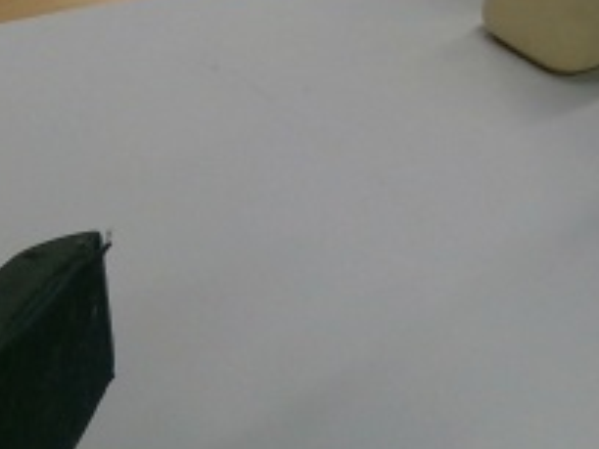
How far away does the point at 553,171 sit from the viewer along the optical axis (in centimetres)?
30.7

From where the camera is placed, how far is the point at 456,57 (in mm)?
383

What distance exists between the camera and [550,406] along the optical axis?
0.211 metres

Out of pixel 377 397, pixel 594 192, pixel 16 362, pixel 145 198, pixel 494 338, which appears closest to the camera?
pixel 16 362

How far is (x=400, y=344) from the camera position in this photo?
0.225m

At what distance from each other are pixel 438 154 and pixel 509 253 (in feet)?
0.227

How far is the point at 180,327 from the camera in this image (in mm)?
223

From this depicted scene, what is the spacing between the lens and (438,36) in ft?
1.320

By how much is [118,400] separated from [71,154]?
132 millimetres

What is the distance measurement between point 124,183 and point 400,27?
0.218m

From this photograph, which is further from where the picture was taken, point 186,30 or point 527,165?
point 186,30

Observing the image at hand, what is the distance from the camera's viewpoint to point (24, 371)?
72 millimetres

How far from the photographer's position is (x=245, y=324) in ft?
0.744

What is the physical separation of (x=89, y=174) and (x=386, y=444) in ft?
0.558

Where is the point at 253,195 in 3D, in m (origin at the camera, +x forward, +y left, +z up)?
(0.277, 0.020, 0.013)

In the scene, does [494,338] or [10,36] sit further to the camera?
[10,36]

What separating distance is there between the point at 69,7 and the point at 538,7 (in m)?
0.299

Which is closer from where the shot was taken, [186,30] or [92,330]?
[92,330]

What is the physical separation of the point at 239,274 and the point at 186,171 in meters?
0.066

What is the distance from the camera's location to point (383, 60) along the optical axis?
1.227 ft

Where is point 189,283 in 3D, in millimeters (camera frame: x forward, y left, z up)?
(238, 41, -22)

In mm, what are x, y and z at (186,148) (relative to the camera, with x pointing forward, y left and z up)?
(297, 53, 35)

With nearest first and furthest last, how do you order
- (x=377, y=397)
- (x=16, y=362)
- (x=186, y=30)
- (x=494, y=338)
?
(x=16, y=362)
(x=377, y=397)
(x=494, y=338)
(x=186, y=30)
